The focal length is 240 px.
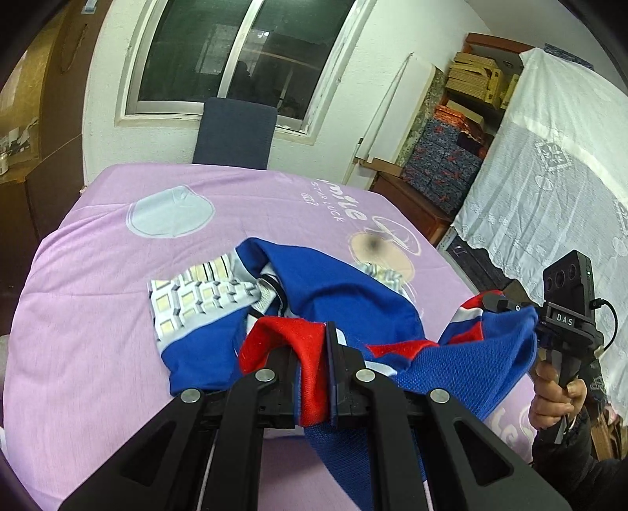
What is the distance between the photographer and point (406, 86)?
1.074 meters

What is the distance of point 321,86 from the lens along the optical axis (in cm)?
111.0

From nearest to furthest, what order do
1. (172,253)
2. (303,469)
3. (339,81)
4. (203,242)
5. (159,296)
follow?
(303,469)
(159,296)
(172,253)
(203,242)
(339,81)

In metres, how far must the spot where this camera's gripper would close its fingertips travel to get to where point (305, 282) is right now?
0.133

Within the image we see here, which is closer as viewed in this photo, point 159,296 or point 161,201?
point 159,296

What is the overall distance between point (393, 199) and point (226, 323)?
1.394 meters

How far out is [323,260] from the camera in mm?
301

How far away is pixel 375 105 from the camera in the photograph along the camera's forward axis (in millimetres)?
1185

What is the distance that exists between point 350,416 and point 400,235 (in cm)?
58.3

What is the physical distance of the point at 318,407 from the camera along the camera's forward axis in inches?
2.99

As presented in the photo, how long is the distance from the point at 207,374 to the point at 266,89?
140.9 cm

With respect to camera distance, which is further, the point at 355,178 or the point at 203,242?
the point at 355,178

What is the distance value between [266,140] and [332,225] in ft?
2.911

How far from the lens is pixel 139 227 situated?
11.68 inches

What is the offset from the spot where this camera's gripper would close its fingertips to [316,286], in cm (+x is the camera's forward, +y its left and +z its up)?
(13.3, -0.1, 1.4)

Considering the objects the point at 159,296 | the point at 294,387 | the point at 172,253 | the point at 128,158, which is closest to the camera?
the point at 294,387

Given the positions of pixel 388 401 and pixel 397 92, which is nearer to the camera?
pixel 388 401

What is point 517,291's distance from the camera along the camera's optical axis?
820mm

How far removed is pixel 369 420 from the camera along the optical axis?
61mm

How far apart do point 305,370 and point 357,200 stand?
2.109 feet

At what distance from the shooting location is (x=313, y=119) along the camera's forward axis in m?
1.237

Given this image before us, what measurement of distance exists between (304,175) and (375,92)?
0.688m

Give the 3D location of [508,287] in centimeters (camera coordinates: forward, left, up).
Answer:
(86.9, -90.7, -9.3)

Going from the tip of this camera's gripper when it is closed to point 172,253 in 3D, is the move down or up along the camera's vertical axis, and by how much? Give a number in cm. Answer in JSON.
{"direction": "up", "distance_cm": 5.3}

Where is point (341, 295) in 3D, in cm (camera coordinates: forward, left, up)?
(28.0, -3.1, -3.3)

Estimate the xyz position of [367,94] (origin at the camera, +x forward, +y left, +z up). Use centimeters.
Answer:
(112.8, -30.4, 100.4)

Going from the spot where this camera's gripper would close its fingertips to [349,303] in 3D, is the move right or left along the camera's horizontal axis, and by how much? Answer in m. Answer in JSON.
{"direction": "right", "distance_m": 0.041}
